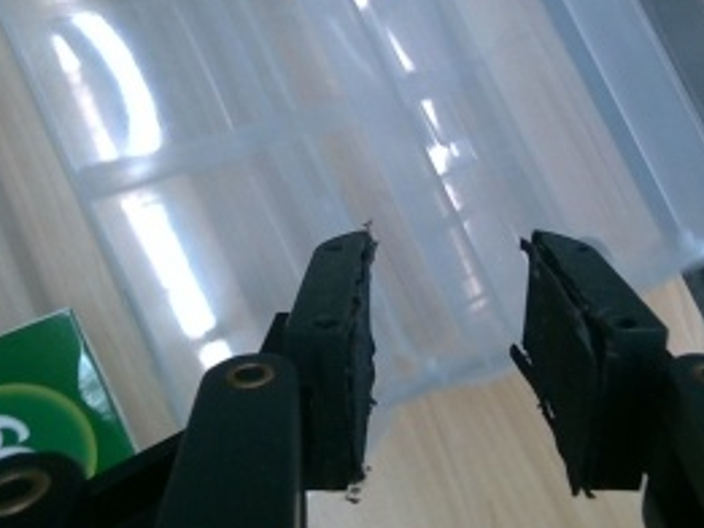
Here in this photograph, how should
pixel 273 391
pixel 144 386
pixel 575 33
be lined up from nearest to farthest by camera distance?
pixel 273 391
pixel 144 386
pixel 575 33

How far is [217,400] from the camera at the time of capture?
67mm

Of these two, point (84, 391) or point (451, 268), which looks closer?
point (84, 391)

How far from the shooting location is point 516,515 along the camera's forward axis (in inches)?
13.65

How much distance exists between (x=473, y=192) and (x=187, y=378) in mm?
213

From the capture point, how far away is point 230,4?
0.362 m

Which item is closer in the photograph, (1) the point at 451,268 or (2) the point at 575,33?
(1) the point at 451,268

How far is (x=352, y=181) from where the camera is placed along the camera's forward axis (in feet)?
1.184

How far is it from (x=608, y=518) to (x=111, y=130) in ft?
1.235

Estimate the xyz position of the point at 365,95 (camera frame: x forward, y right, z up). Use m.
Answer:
(0.379, 0.009, 0.110)

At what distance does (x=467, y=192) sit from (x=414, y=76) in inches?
3.48

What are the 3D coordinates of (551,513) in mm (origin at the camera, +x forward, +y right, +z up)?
(354, 123, -153)

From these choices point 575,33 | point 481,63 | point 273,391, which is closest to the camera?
point 273,391

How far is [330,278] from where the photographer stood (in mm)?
89

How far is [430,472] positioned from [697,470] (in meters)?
0.296

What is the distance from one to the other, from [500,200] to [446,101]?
7.9 centimetres

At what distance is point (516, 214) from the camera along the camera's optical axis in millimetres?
398

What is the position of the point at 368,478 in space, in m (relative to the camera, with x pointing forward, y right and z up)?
(0.323, 0.010, -0.116)

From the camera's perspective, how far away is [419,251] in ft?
1.201

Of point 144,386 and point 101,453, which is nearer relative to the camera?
point 101,453

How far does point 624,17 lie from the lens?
1.587 ft

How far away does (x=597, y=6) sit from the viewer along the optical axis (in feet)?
1.556

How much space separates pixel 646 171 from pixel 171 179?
14.13 inches
